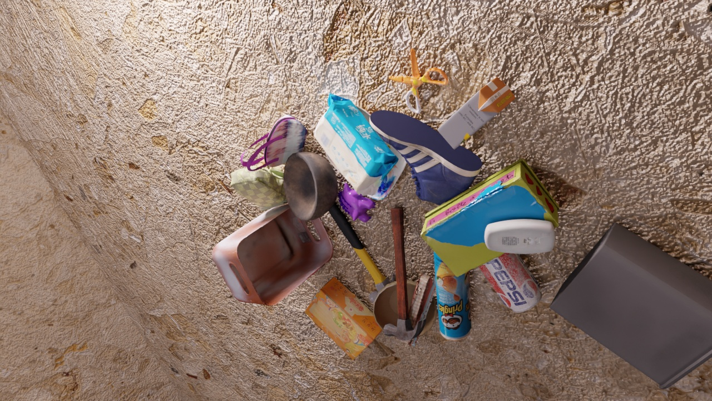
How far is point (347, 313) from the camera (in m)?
1.367
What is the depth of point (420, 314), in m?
1.147
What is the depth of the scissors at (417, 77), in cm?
96.0
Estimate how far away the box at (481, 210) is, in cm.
92.9
